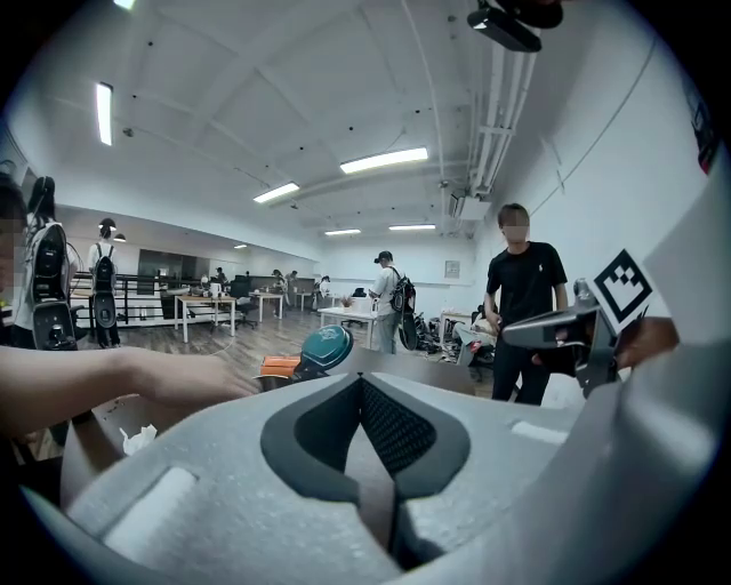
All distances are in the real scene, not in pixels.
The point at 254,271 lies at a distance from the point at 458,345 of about 559 cm.
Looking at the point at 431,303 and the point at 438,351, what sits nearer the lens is the point at 438,351.
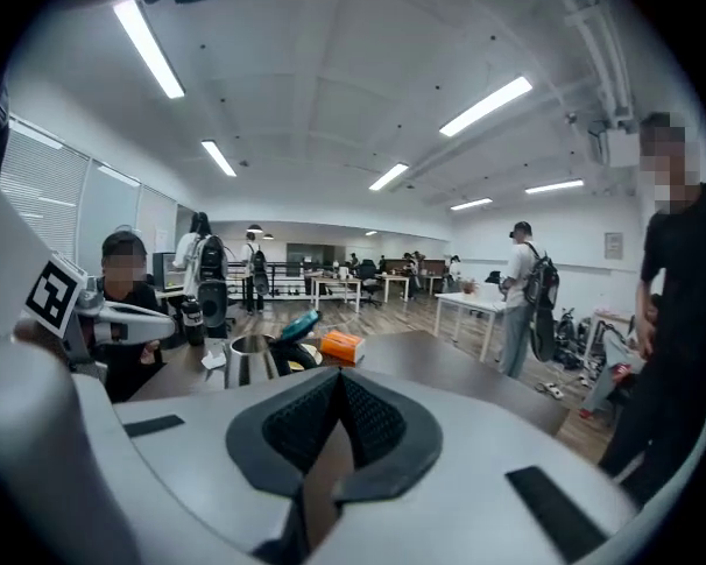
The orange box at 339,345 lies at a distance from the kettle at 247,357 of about 34 cm.
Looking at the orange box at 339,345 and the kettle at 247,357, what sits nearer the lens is the kettle.
